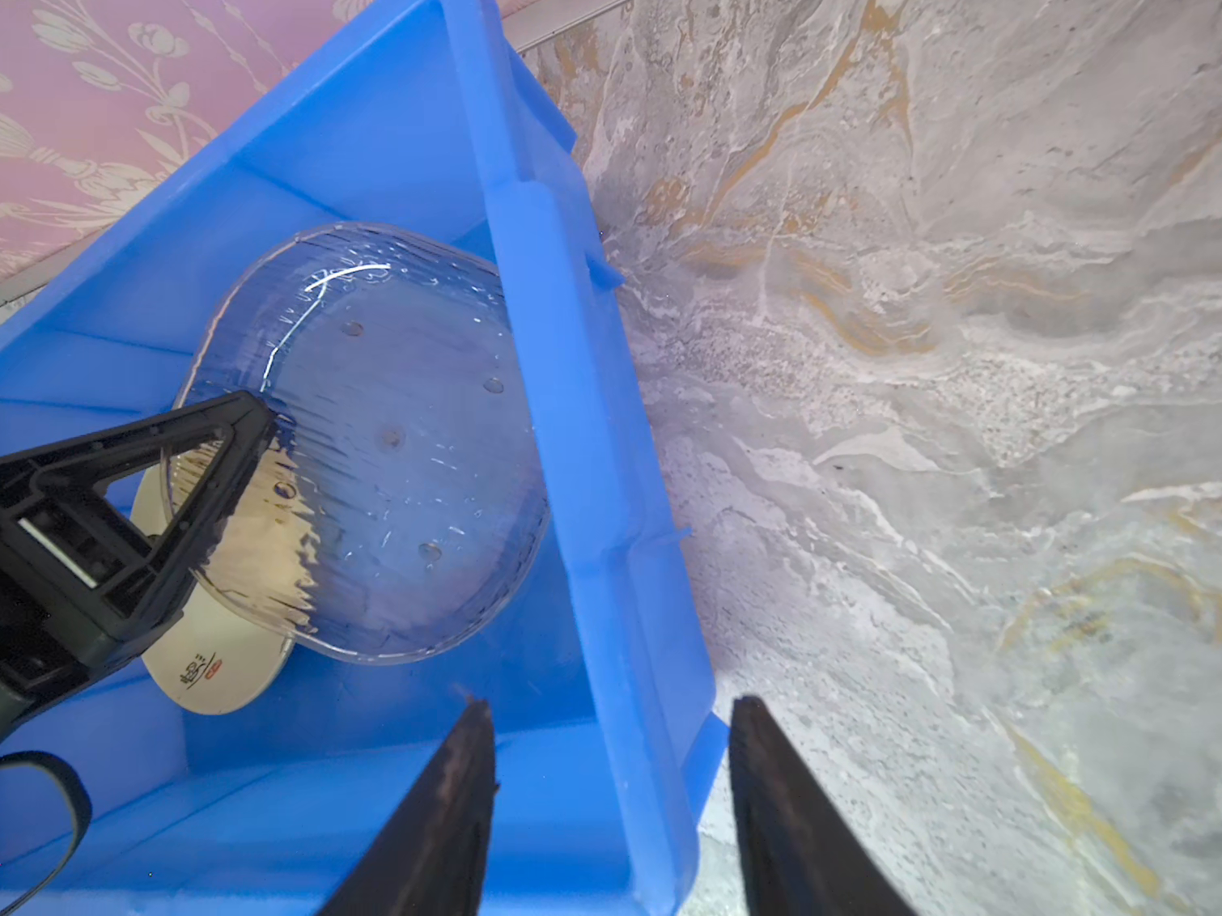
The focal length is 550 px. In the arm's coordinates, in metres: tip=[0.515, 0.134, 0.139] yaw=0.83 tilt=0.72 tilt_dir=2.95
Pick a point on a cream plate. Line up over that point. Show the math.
Cream plate: at (214, 669)
Going straight down, the gripper lands at: (661, 683)
Offset right in the image ≈ -0.290 m
Offset up in the image ≈ -0.053 m (as if seen from straight overhead; perspective puts the point's pixel above the landing spot)
Image right, in the arm's axes = (cos(yaw), sin(yaw)) = (cos(0.83), sin(0.83)) = (0.675, 0.738)
Image up, in the arm's axes = (-sin(yaw), cos(yaw)) = (-0.738, 0.675)
Move = offset right * image right + offset up * image up = -0.290 * (0.675, 0.738) + (-0.053) * (-0.738, 0.675) = (-0.157, -0.250) m
Target = tip + move = (0.515, 0.134) + (-0.157, -0.250) = (0.358, -0.116) m
Length of the move = sqrt((-0.157)^2 + (-0.250)^2) = 0.295 m
Lined up already (within 0.02 m)? 0.295 >= 0.02, so no
